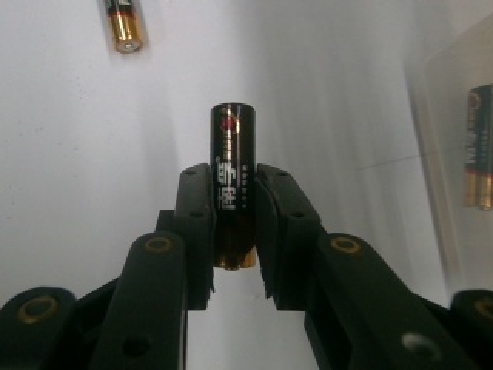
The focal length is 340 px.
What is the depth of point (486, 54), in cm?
16.8
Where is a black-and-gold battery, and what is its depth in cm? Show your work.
Location: (128, 19)
Opposite edges: (112, 28), (137, 22)
Span in pixels = √((137 − 112)² + (28 − 22)²) = 26 px
Actual span ≈ 1.2 cm
Depth = focal length × actual span ÷ span in pixels = 340 × 1.2 ÷ 26 = 15.7 cm
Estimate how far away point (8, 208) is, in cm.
16.0
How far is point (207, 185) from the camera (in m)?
0.094
